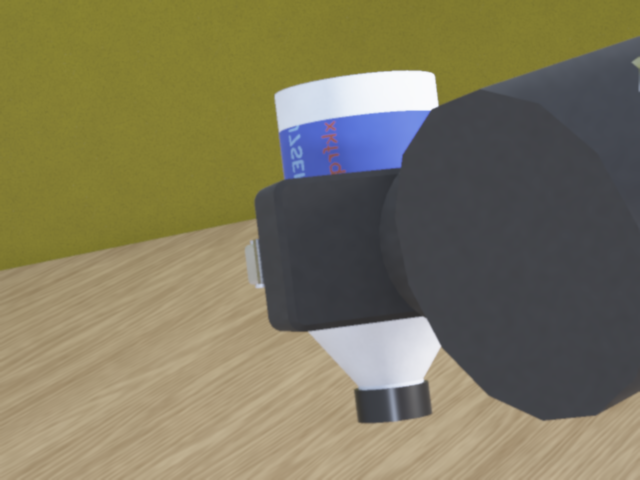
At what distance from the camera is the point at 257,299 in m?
2.74

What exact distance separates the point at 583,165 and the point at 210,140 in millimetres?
2764

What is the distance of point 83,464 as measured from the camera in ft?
7.25

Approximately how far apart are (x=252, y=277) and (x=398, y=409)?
0.08 m

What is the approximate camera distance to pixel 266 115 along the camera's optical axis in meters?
3.07

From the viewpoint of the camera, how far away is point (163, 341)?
2.60 m

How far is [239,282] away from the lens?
9.260 feet

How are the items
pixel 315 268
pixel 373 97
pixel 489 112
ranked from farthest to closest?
pixel 373 97, pixel 315 268, pixel 489 112

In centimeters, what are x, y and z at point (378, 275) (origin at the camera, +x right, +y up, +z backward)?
(1.9, -1.1, -45.5)

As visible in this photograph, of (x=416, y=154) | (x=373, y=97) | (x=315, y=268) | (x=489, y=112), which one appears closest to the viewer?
(x=489, y=112)

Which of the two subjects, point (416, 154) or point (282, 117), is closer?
point (416, 154)

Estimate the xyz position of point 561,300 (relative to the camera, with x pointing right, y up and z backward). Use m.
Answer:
(0.054, -0.014, -0.319)

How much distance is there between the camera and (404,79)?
21.40 inches

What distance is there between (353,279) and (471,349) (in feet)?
0.35

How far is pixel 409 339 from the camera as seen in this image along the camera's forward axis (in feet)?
1.78

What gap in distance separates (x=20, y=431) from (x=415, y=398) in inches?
73.41

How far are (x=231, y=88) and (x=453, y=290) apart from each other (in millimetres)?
2703

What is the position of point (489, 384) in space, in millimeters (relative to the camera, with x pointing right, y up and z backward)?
(41, -35, -348)

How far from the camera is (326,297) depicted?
450 millimetres

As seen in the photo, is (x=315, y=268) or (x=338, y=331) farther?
(x=338, y=331)

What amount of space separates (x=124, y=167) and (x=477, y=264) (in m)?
2.70

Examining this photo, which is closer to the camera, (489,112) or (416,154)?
(489,112)

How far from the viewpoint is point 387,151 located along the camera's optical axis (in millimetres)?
538
